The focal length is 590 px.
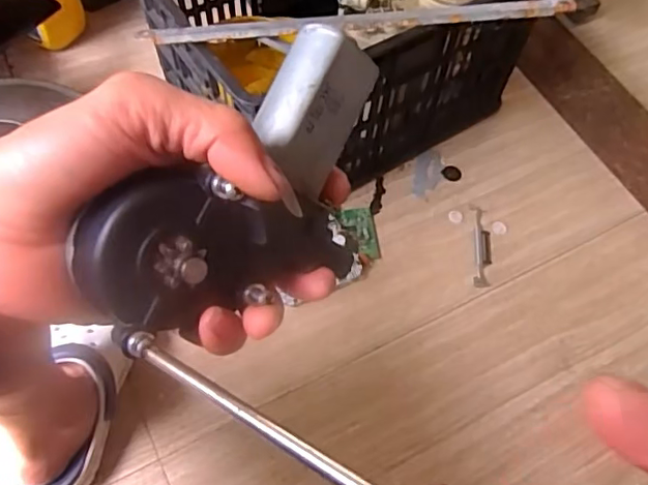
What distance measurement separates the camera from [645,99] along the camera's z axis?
3.297ft

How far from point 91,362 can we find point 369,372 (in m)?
0.33

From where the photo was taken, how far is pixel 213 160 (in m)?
0.20

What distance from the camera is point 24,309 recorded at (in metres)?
0.21

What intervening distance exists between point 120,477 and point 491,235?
1.936 feet

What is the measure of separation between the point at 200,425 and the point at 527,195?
575mm

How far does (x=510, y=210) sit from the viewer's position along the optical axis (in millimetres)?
877

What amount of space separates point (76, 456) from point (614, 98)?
0.98 metres

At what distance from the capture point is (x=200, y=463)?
710 mm

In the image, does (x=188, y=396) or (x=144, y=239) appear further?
(x=188, y=396)

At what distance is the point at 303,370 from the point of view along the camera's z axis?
75.6 centimetres

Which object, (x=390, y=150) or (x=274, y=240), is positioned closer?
(x=274, y=240)

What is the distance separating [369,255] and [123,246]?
645 mm

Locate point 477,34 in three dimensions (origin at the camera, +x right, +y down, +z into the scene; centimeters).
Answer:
(20.2, -27.4, 77.0)

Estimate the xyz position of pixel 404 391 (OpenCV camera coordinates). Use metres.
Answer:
(0.101, 0.188, 0.733)

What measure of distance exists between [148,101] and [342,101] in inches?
3.05

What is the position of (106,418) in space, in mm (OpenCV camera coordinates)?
(-253, 205, 684)

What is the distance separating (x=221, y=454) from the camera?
0.71 meters

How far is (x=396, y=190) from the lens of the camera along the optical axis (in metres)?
0.91

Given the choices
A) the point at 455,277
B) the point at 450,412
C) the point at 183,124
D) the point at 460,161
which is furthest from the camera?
the point at 460,161

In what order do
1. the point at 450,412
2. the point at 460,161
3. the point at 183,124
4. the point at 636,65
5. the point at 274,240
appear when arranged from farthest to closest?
1. the point at 636,65
2. the point at 460,161
3. the point at 450,412
4. the point at 274,240
5. the point at 183,124

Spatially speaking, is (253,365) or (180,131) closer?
(180,131)

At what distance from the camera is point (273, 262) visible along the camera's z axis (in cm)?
24.5
